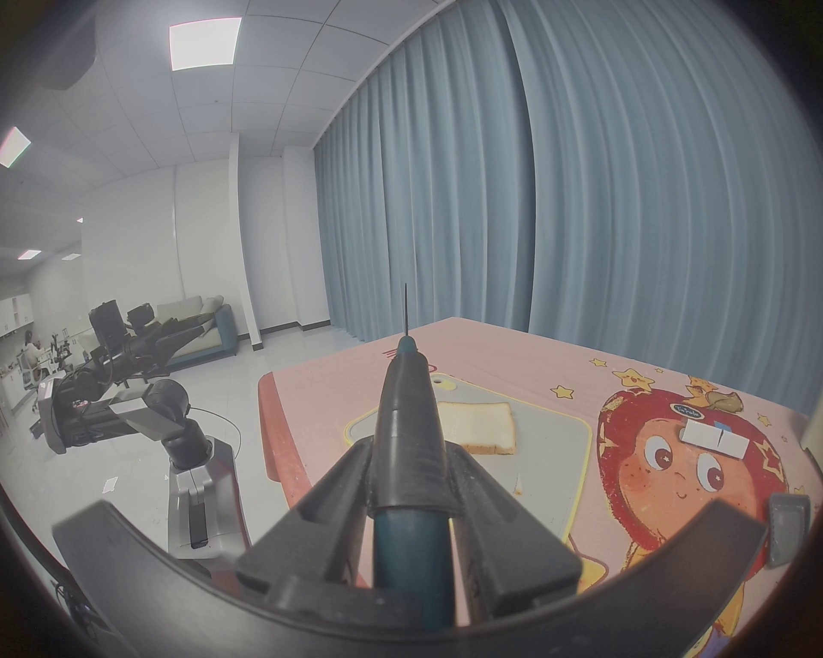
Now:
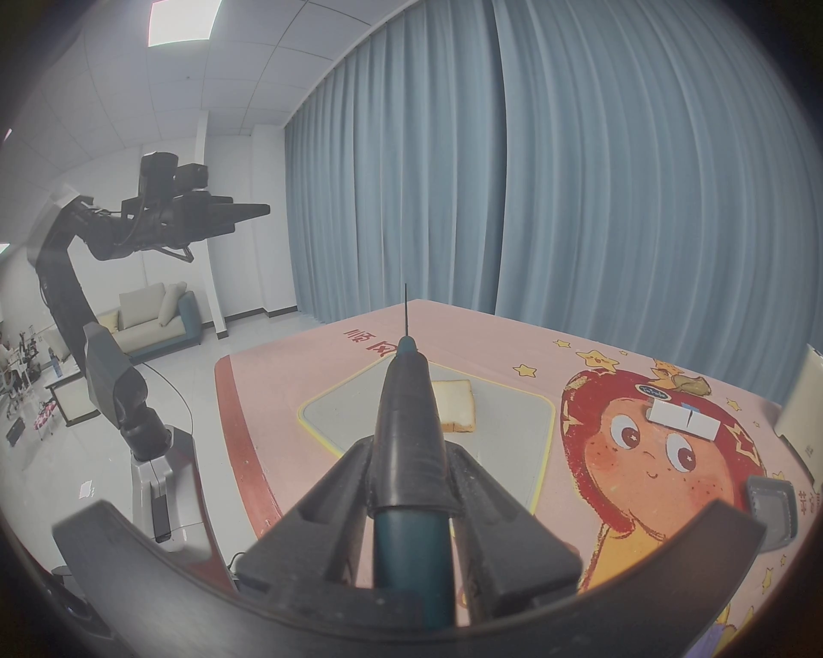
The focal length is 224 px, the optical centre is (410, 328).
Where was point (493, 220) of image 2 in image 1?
[524, 234]
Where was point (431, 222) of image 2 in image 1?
[462, 238]
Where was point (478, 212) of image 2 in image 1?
[508, 227]
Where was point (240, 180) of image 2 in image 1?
[273, 199]
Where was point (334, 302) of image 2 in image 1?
[367, 316]
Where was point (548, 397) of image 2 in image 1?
[586, 419]
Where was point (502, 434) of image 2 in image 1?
[541, 456]
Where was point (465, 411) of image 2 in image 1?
[506, 433]
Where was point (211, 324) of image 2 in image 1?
[247, 336]
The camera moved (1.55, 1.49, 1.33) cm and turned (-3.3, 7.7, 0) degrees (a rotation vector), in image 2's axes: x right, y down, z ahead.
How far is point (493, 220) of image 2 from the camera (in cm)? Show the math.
Match in image 1: (524, 234)
Lens distortion: too large to triangulate
Depth ~ 92.4 cm
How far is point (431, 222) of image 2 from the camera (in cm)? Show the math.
Match in image 1: (462, 238)
Lens distortion: small
Without the rotation = (462, 238) rotated by (3.3, -7.7, 0) degrees = (432, 225)
Disparity in y = 225 - 222 = 3 px, too small to triangulate
Depth ~ 118.3 cm
